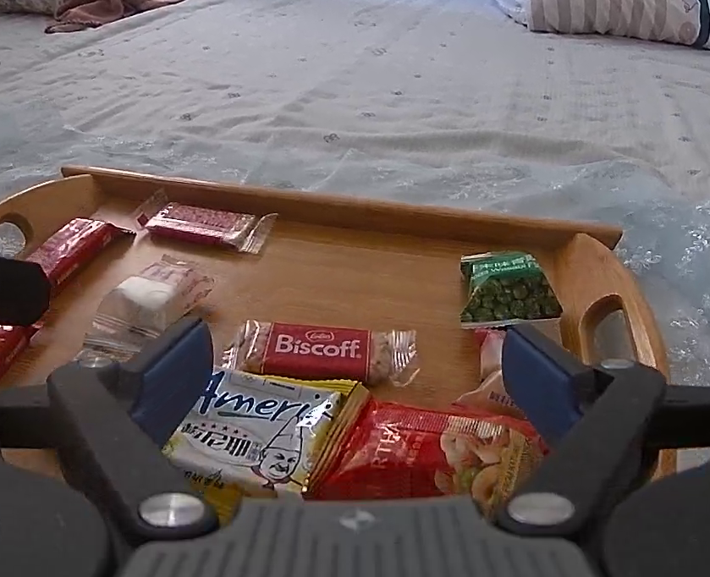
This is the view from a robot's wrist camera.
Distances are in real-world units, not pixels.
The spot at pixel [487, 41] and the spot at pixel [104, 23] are 60.9 centimeters apart.
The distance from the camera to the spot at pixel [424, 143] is 51.4 centimeters.
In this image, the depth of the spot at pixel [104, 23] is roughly 88.9 centimeters.
